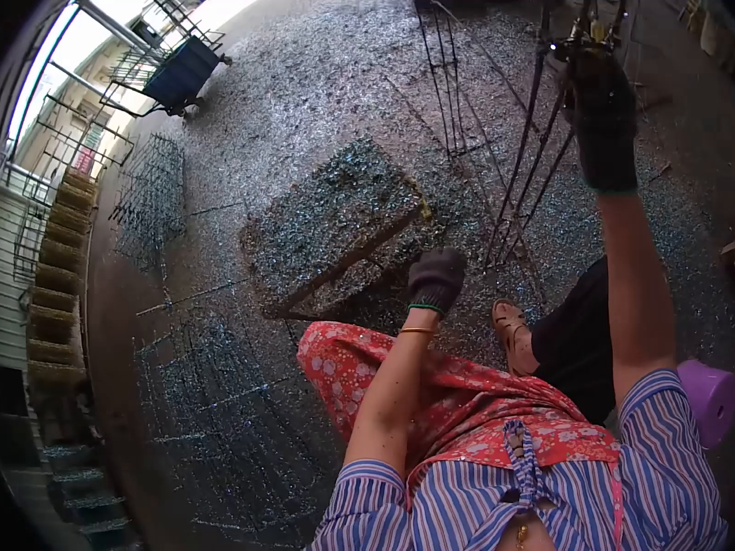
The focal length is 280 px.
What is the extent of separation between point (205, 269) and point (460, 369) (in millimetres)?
1247

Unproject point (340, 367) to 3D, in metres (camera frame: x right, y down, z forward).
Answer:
(-0.044, 0.148, 0.437)

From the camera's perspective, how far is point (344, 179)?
27.61 inches

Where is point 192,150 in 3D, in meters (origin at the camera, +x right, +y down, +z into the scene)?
(-1.235, -0.866, 1.550)

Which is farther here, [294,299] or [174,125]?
[174,125]

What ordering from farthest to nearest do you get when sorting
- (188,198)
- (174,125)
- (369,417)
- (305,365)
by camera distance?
(174,125), (188,198), (305,365), (369,417)

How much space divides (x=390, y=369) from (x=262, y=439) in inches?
28.34

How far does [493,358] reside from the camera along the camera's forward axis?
2.347 ft

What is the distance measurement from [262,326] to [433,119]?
1013 millimetres

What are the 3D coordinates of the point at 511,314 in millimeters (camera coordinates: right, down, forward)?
(379, 104, 670)

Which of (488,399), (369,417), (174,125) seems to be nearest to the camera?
(369,417)

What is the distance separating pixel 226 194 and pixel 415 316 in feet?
4.089

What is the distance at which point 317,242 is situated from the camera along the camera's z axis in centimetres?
68.4

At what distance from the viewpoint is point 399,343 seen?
1.322ft

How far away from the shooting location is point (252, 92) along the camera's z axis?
143.3cm

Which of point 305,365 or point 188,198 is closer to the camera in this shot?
point 305,365

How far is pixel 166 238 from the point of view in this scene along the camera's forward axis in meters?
1.348

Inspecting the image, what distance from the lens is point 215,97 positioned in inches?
63.30

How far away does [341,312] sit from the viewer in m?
0.884

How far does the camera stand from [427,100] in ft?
3.129

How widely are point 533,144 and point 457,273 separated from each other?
0.696 meters

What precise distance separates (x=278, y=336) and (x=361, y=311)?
350mm

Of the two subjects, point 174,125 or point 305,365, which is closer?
point 305,365
